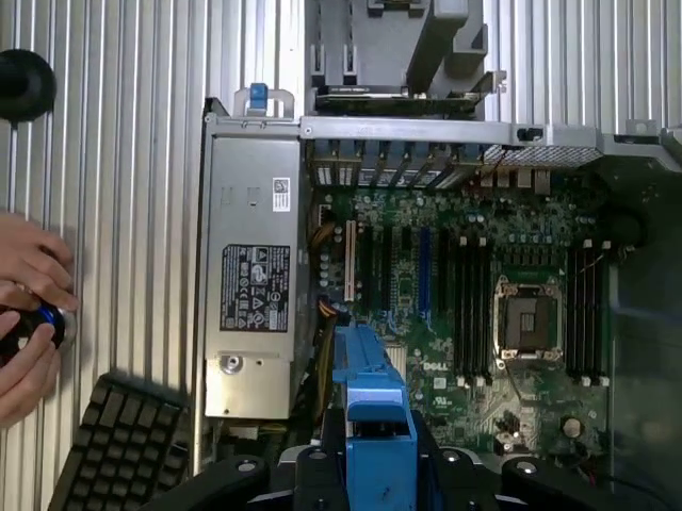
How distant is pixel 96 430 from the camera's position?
0.442 m

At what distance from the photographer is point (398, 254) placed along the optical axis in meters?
0.463

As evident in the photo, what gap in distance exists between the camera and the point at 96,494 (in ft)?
1.438

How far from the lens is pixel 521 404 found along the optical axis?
46.0cm

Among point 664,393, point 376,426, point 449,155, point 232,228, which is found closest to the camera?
point 376,426

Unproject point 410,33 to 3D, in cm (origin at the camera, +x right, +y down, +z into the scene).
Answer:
(8.1, -26.2, 48.0)

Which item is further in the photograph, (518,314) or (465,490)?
(518,314)

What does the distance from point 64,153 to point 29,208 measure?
0.246 ft

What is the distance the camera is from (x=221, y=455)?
339 millimetres

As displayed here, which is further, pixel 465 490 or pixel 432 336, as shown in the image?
pixel 432 336

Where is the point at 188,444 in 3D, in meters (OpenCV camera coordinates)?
(-0.162, 0.197, 0.444)

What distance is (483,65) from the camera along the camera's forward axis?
482 millimetres

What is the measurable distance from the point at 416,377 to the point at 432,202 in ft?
0.634

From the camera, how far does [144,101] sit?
1.577ft

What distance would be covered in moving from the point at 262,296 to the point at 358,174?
0.166 m

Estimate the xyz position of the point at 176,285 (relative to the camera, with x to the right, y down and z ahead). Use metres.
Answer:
(-0.186, 0.029, 0.475)

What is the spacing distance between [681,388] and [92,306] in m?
0.603

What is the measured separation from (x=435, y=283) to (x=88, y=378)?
0.406 m

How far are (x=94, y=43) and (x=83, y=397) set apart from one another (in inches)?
16.21

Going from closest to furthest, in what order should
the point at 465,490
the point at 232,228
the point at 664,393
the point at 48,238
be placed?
1. the point at 465,490
2. the point at 232,228
3. the point at 664,393
4. the point at 48,238

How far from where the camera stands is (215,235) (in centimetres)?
31.2

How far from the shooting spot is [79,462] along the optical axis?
1.444ft

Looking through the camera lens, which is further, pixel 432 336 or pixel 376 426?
pixel 432 336
